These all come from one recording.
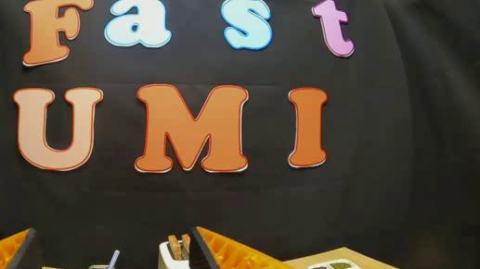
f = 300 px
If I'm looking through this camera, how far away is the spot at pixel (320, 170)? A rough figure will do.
Somewhere near 1078 millimeters.
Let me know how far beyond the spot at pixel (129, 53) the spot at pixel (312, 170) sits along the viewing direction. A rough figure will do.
147 millimeters farther.
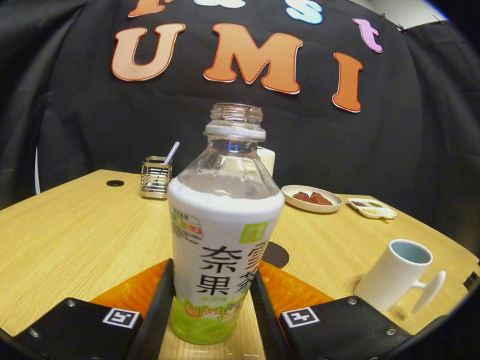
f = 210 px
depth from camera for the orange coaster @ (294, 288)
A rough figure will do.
I'd say 104 millimeters.
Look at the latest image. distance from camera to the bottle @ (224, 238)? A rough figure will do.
The bottle @ (224, 238) sits about 88 millimeters away.
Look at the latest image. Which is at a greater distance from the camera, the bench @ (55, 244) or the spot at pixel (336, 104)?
I think the spot at pixel (336, 104).
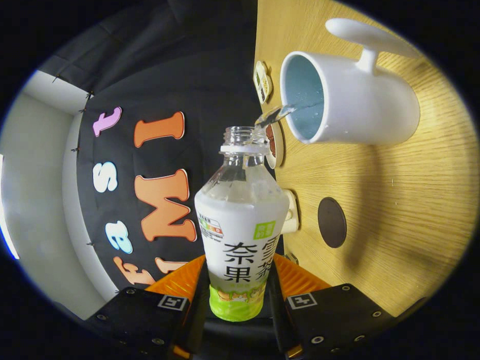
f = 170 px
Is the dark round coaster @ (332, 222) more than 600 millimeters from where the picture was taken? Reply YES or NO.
NO
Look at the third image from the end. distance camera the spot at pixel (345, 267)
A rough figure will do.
It's 866 millimeters away.
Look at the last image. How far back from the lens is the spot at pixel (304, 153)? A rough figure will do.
351 millimeters, roughly.
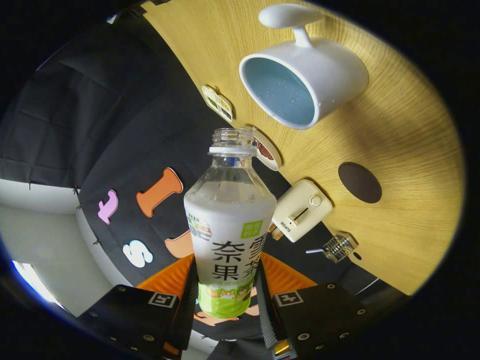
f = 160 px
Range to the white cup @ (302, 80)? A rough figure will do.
That's 69 millimeters.
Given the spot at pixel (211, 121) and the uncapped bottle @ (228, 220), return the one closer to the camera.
That's the uncapped bottle @ (228, 220).
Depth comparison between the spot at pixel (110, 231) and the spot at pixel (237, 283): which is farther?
Looks like the spot at pixel (110, 231).
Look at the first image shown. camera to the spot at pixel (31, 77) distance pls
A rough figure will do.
Looks like 806 millimeters.
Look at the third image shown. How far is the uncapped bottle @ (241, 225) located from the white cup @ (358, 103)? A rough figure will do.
Roughly 95 millimeters in a straight line.
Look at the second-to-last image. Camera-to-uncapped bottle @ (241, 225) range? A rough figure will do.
I'd estimate 83 millimeters.
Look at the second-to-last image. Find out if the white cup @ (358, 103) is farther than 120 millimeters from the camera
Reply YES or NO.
NO
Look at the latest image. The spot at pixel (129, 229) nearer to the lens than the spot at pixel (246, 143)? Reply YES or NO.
NO
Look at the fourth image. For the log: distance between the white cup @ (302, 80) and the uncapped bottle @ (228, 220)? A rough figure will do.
Just about 97 millimeters.
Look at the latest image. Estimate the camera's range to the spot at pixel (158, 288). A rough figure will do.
Its depth is about 74 millimeters.
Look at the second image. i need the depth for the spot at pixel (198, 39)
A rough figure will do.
Maybe 590 millimeters.
